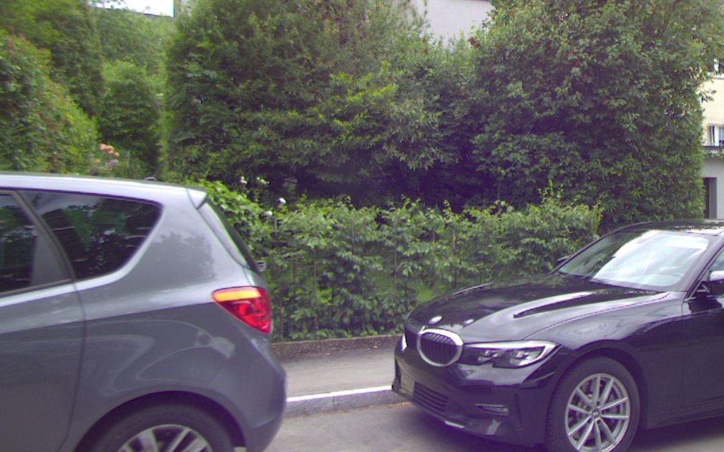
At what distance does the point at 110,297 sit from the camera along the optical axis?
318 centimetres

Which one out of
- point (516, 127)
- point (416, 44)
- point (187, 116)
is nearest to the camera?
point (187, 116)

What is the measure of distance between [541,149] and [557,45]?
1.65 meters

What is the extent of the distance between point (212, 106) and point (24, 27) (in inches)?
133

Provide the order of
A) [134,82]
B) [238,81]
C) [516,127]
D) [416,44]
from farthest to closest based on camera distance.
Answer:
[134,82], [416,44], [516,127], [238,81]

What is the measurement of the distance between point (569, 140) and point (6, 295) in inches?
386

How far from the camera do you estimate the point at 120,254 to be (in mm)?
3314

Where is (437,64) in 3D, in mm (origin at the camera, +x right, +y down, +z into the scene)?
(1387, -2840, 12727)

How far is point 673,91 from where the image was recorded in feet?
39.0

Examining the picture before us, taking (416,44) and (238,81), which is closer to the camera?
(238,81)

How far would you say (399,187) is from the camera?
14.1m

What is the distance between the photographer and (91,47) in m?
13.4

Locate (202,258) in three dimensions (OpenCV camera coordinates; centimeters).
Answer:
(-71, 14, 339)

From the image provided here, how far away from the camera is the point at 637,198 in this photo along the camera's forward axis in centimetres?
1174

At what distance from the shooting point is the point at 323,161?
11.6 m

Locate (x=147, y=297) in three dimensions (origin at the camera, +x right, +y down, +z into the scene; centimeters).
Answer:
(-90, 29, 324)

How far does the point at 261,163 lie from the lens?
484 inches

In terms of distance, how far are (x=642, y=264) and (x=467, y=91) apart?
251 inches

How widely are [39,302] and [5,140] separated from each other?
4.09 meters

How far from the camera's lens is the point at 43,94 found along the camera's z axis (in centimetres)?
736

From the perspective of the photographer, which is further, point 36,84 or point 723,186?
point 723,186

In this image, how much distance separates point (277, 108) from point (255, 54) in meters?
0.92
